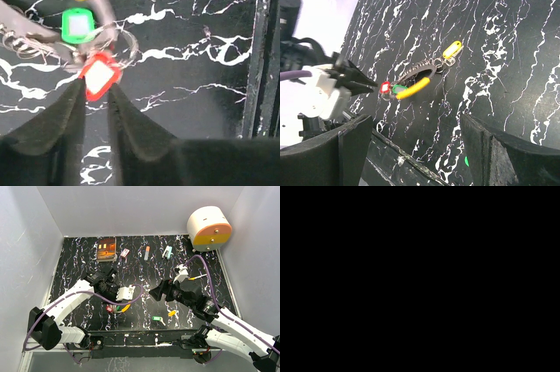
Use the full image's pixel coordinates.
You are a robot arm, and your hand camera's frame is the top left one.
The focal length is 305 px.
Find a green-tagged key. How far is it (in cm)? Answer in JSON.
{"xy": [76, 25], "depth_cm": 21.0}
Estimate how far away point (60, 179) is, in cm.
6.2
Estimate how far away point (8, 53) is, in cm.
24.7
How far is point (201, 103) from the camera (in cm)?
26.8
